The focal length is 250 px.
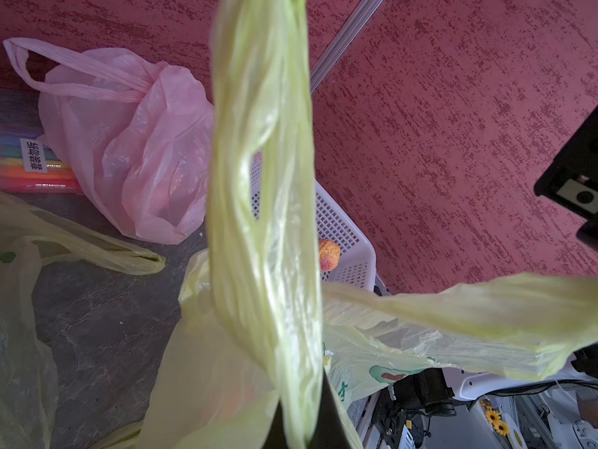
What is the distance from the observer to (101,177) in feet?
1.046

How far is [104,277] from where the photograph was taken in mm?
330

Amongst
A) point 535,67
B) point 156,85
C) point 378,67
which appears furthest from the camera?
point 378,67

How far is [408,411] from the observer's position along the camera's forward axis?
1.672 feet

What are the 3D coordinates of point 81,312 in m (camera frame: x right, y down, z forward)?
(-0.252, 0.095, 0.299)

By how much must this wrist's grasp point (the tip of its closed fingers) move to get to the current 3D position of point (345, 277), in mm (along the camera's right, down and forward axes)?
(106, 65, 485)

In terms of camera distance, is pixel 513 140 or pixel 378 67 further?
pixel 378 67

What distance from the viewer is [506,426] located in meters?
0.765

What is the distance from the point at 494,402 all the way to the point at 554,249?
0.526m

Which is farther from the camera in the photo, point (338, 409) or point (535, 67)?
point (535, 67)

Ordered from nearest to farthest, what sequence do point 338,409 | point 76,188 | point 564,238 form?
point 338,409, point 76,188, point 564,238

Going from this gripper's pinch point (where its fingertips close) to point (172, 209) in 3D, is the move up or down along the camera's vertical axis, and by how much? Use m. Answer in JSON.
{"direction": "up", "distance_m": 0.069}

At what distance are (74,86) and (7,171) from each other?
0.130 meters

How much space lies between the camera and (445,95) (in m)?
0.634

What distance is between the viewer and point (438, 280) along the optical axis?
2.466 ft

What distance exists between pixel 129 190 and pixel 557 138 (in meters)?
0.820

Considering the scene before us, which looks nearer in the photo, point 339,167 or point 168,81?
point 168,81

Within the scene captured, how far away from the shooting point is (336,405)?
71 mm

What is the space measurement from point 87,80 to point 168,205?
0.517ft

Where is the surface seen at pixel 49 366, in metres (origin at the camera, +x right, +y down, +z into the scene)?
(-0.248, 0.132, 0.258)

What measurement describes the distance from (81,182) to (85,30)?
0.228 metres

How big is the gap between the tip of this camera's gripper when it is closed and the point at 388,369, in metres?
0.082

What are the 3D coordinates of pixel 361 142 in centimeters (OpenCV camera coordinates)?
(19.5, -24.0, 78.2)

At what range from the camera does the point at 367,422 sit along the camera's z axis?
1.586 ft

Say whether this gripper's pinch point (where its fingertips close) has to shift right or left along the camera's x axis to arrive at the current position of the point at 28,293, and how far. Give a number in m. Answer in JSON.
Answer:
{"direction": "left", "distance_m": 0.268}

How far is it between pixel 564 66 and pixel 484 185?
260mm

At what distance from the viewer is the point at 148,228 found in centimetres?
31.3
